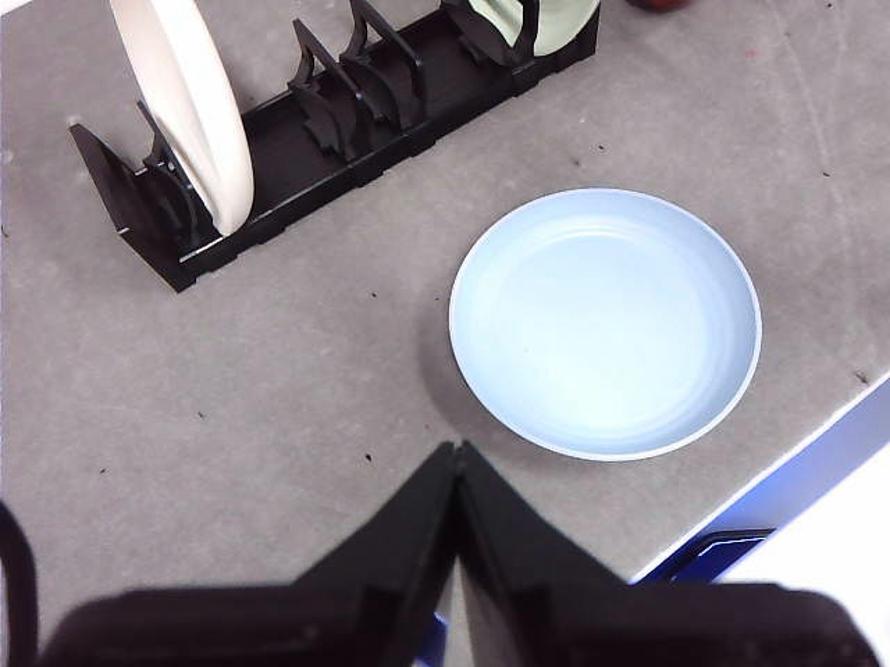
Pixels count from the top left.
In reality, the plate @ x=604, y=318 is 0.198 m wide.
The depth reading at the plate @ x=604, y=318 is 0.432 m.
